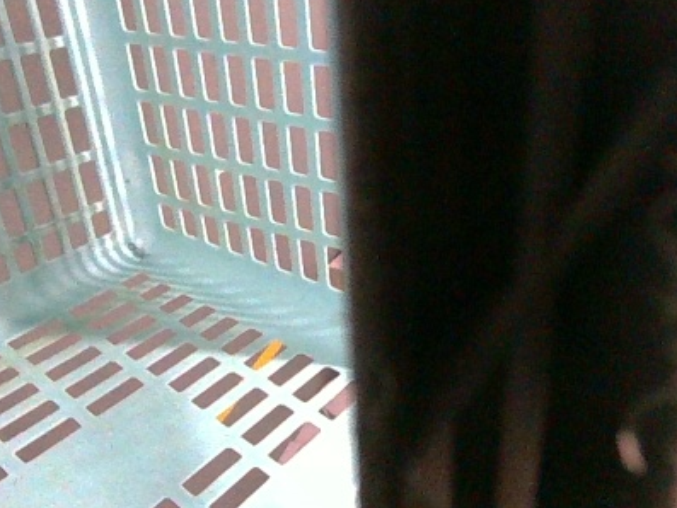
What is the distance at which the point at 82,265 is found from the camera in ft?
1.20

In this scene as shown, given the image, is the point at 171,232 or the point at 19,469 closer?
the point at 19,469

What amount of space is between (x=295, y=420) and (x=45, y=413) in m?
0.10

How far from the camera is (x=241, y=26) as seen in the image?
0.29 m

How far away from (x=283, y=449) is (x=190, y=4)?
0.19 metres

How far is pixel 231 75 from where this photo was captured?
0.31 m

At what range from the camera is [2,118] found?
31.7cm

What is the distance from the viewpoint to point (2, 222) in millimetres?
333

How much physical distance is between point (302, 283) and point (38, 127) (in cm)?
14.5

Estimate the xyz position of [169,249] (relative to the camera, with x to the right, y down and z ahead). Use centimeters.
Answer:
(-8.8, -0.2, 36.5)

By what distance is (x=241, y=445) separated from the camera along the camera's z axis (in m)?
0.27

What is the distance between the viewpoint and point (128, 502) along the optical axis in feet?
0.82

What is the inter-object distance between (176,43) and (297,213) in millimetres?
96

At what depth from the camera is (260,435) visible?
27.7 cm

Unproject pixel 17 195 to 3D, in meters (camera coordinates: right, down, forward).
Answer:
(-0.151, -0.028, 0.335)

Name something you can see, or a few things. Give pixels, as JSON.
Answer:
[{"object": "brown handle", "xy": [565, 239]}]

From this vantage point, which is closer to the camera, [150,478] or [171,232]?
[150,478]
